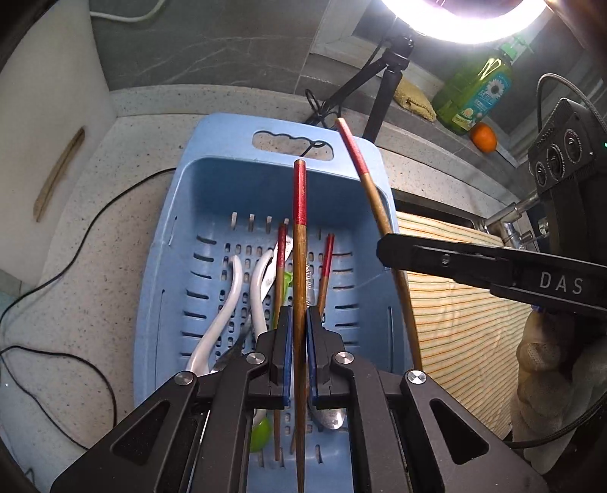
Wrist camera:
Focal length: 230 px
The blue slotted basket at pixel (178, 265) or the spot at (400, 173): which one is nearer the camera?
blue slotted basket at pixel (178, 265)
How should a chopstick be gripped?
Close the jaws gently around its middle so it doesn't twist or slip.
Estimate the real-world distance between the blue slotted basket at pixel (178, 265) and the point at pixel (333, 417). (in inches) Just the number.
7.1
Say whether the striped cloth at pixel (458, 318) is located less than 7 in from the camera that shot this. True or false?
False
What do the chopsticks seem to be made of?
They seem to be made of wood, with painted ends.
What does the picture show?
A black gripper is over a basket of utensils on a speckled counter, with another gripper marked DAS, a ring light and a green bottle nearby.
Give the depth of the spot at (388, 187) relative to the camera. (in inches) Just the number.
7.8
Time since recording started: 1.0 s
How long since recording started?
1.0 s
